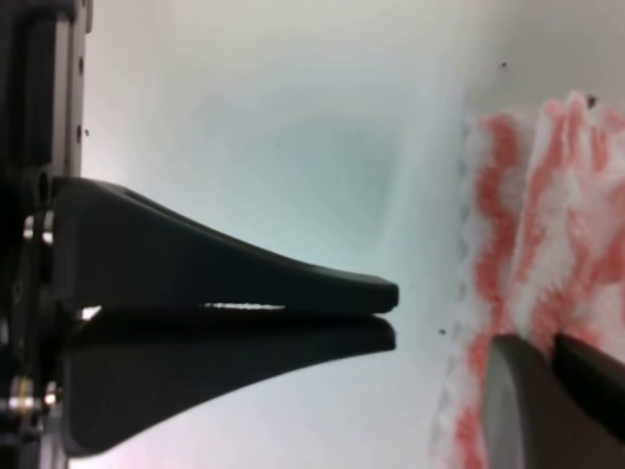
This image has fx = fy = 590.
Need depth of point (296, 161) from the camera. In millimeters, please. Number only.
190
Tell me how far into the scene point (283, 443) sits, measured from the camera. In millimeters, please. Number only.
201
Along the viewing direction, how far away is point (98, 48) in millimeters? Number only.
231
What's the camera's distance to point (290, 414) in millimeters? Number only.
199
